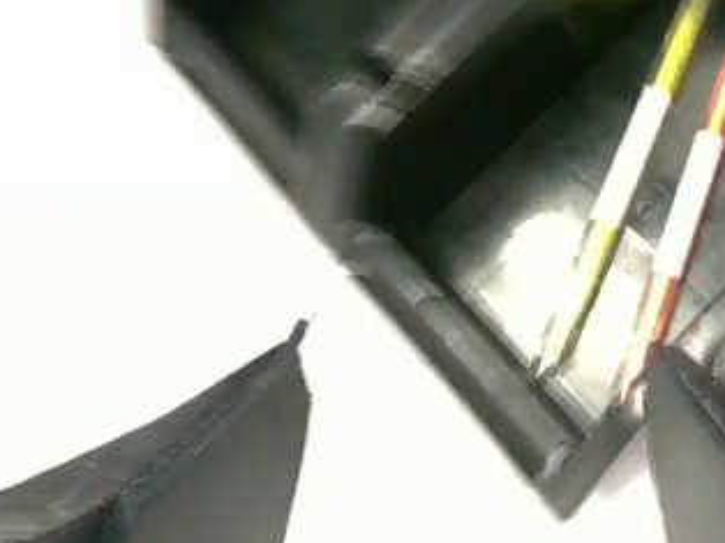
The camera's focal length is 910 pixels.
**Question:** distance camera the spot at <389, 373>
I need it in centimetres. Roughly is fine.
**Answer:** 33

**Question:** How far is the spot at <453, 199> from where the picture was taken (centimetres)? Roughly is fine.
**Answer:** 33

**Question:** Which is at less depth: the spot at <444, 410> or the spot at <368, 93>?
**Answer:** spot at <368, 93>

